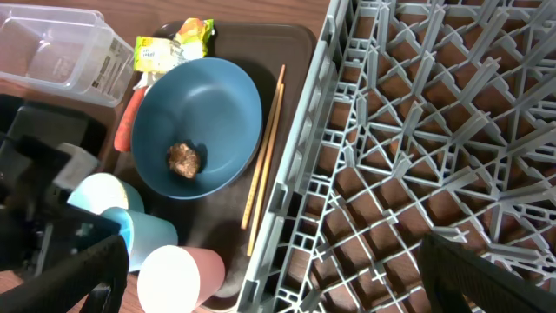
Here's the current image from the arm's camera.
Sweeping right in the camera image, does the gripper travel away from or toward the light blue cup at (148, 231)?
(A) toward
(B) away from
Answer: B
In a right-to-left scan of the image, is the light blue cup met after or before the midpoint?
(A) before
(B) after
Answer: B
